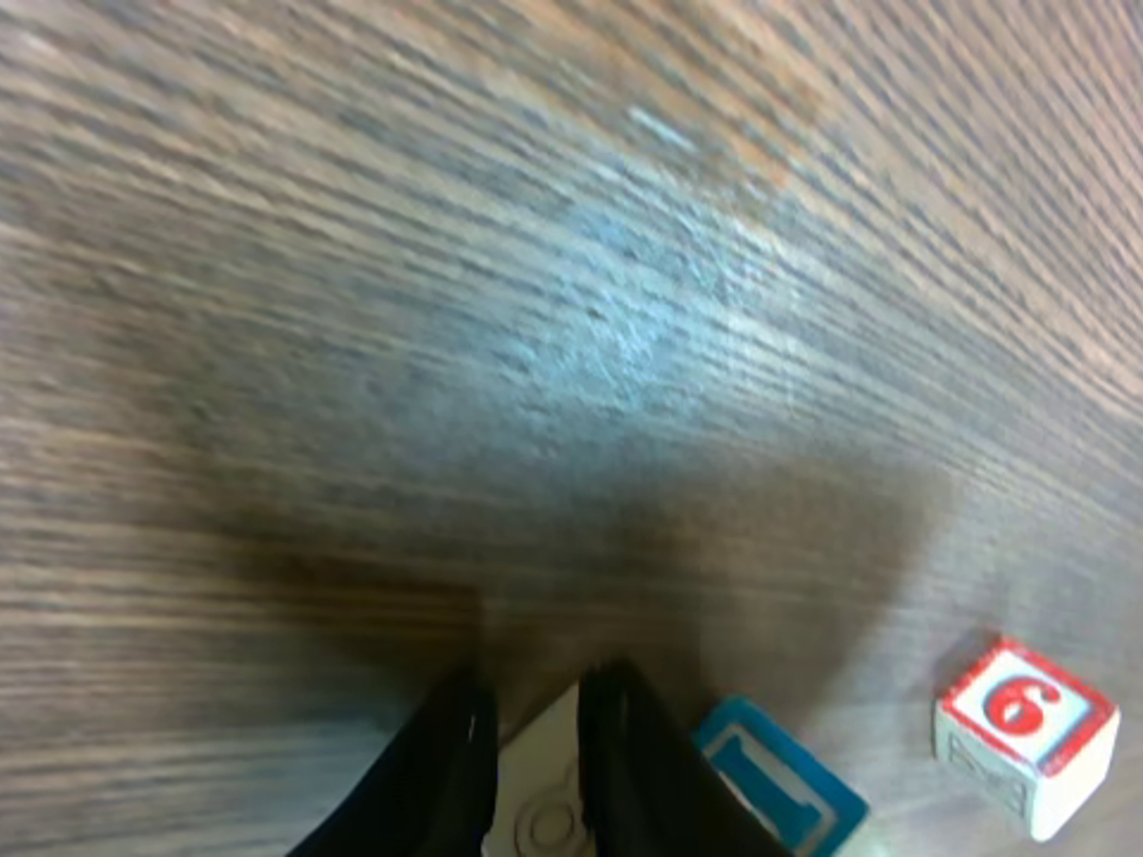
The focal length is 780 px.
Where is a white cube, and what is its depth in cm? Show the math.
Pixel: (1027, 724)
Opposite edges: (980, 787), (1074, 676)
Apparent size = sqrt((1074 - 980)**2 + (787 - 676)**2) = 145 px
Physical size ~ 3.6 cm
Distance from the camera = focal length * physical size / apparent size = 780 * 3.6 / 145 = 19.4 cm
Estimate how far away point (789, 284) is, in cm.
10.4
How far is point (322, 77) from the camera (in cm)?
6.4
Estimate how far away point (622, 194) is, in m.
0.084
